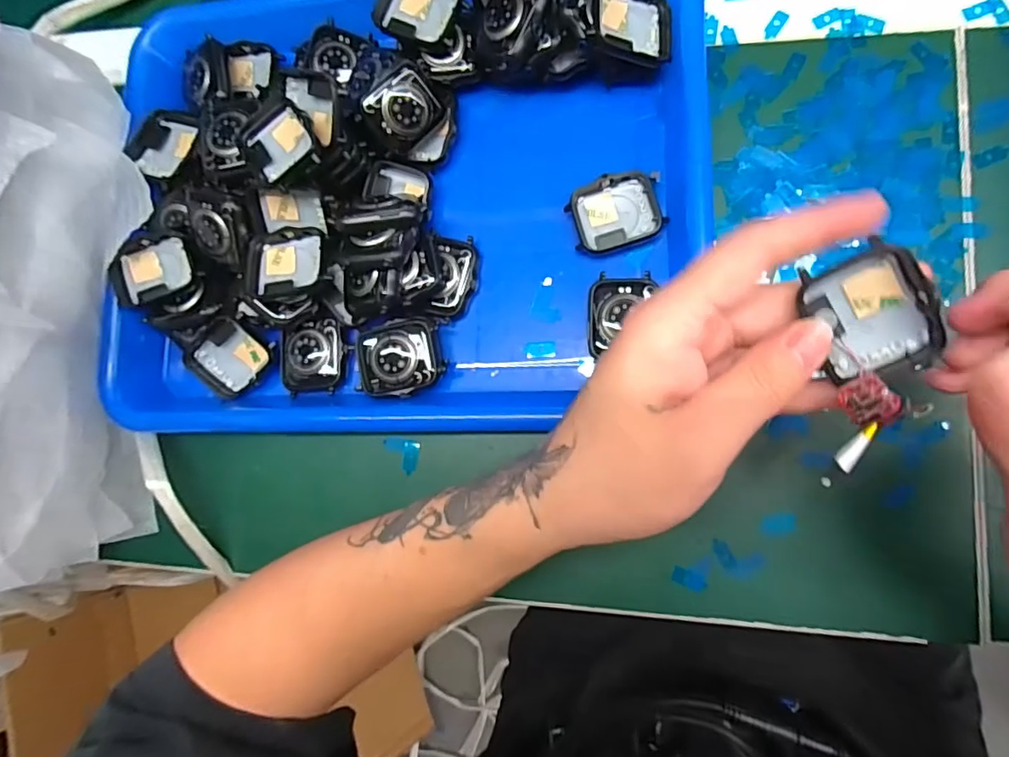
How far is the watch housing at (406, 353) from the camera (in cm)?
28.4
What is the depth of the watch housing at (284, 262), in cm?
28.8
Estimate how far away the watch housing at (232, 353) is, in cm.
30.1
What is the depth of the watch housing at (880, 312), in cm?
18.0
